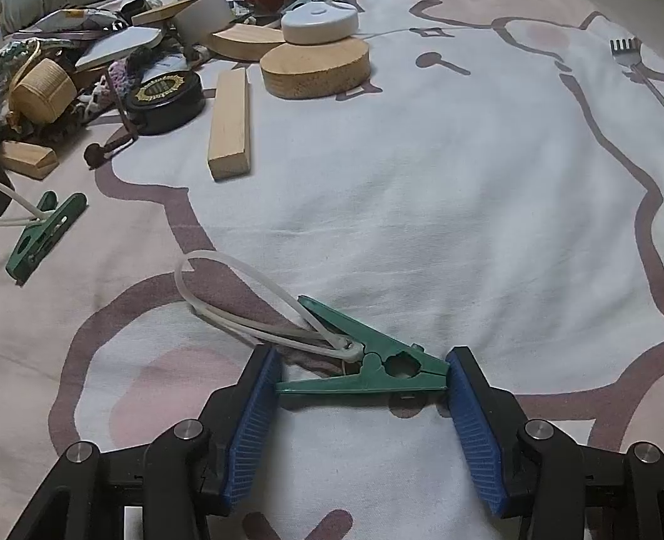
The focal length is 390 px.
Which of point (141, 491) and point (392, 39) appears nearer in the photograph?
point (141, 491)

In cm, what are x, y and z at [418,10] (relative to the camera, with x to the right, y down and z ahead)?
(7.3, -23.1, 28.1)

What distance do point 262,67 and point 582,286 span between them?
199mm

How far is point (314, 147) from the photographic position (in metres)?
0.168

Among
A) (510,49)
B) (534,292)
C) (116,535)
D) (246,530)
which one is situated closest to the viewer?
(116,535)

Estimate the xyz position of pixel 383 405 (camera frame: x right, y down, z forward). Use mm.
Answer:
(14, 38, 104)

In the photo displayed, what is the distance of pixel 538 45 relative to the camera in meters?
0.230

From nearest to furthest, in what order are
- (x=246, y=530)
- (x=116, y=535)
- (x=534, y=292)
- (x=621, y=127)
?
(x=116, y=535), (x=246, y=530), (x=534, y=292), (x=621, y=127)

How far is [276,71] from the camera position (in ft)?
0.638

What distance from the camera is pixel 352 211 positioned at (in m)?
0.143

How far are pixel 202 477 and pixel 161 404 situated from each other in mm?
47

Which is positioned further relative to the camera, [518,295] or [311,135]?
[311,135]

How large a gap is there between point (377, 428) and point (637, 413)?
3.31 inches

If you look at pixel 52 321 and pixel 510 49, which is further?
pixel 510 49

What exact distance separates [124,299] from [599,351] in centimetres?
16.7

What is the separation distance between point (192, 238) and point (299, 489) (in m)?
0.098

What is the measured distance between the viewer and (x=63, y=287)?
0.436 ft

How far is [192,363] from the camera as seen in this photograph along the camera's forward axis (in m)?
0.115

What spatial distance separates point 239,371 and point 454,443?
66 millimetres

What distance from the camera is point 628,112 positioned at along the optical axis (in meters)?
0.177

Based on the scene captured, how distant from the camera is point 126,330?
0.399ft

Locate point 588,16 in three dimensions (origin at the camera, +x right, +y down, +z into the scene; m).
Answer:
(0.254, -0.257, 0.263)

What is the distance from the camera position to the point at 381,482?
0.091 meters
